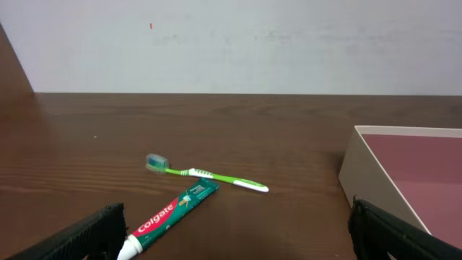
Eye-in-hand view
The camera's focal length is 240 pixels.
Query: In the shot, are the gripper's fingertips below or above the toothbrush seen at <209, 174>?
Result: below
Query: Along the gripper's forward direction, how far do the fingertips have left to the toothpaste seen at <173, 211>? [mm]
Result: about 137 mm
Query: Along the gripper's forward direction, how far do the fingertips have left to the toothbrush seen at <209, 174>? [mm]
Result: about 213 mm
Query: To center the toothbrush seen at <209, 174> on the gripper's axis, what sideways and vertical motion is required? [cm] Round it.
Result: left 3 cm, then down 14 cm
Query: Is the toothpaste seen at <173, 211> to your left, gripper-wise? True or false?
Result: true
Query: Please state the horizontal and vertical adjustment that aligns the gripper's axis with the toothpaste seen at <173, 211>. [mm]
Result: left 70 mm, then down 137 mm
